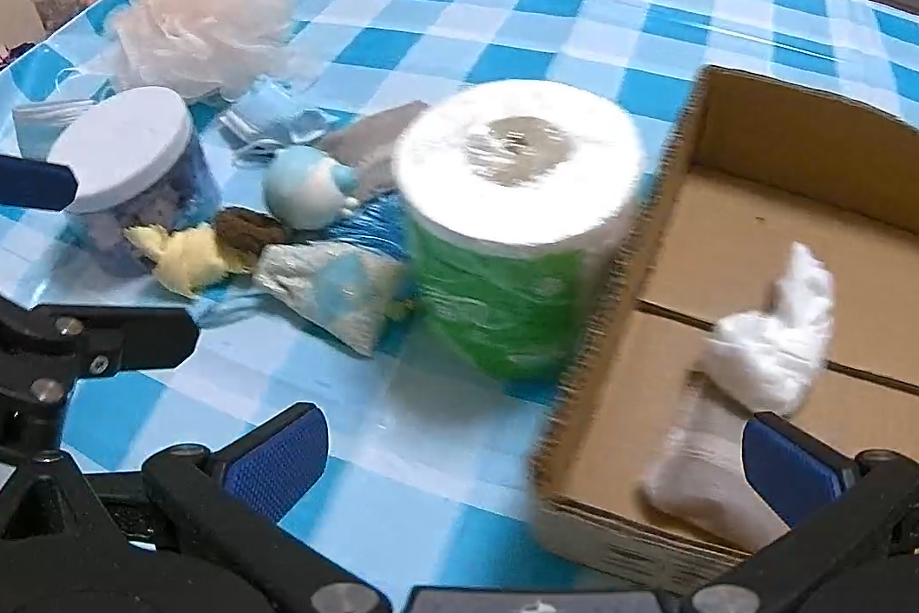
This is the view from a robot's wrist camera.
Which object, the roll or the small white toy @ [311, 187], has the smaller real-world dimensions? Format: JSON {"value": "small white toy"}
which direction does the white-lidded jar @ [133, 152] need to be dragged to reach the small white toy, right or left? Format: JSON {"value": "right"}
Locate the small white toy first; is the roll on its left or right side in the image? Format: JSON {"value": "right"}
